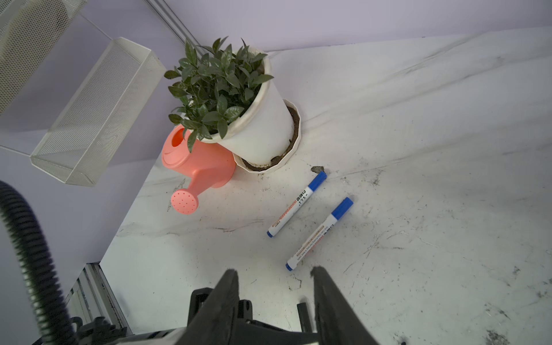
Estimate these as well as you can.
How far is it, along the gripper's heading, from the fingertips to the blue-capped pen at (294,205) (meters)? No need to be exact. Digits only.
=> 0.20
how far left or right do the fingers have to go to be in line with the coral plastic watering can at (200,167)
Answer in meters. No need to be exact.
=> left 0.14
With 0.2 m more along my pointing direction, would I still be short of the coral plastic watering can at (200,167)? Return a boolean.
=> True
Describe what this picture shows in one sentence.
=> A gripper reaches over a white marbled surface holding two blue-and-white markers, a leafy plant in a white pot and a coral watering can, with a white mesh basket off to the side.
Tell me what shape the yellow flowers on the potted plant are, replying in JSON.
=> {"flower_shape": null, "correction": "The potted plant has no yellow flowers in view, only green leaves."}
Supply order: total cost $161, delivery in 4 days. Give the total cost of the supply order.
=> $161
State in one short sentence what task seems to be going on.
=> The gripper may be about to pick up one of the markers, though it isn't holding one yet.
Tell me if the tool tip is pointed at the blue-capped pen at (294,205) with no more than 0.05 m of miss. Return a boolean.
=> False
